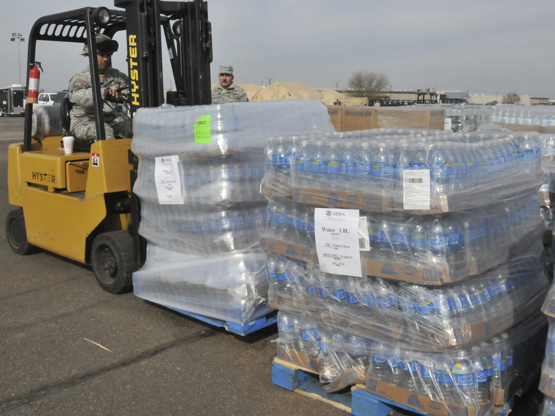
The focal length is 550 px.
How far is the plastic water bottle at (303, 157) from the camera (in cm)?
333.2
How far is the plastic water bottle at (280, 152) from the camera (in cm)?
353.5
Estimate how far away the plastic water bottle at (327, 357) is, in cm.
341.8
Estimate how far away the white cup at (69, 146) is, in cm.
577.7
